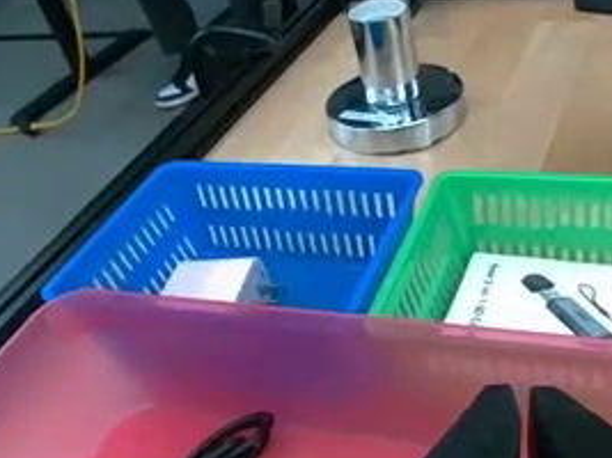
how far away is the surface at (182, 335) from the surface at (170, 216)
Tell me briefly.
About 11.8cm.
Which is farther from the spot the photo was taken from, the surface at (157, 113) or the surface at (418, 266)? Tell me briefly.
Farther: the surface at (157, 113)
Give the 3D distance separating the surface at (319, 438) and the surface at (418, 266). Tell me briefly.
Roughly 8.5cm.
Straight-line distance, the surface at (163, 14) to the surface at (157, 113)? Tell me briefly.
Around 37.0cm.
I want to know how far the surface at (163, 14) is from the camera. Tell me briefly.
278.5cm.
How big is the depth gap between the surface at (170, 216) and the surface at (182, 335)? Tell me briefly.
Close to 10.5cm.
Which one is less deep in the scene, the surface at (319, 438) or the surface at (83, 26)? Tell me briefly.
The surface at (319, 438) is closer to the camera.
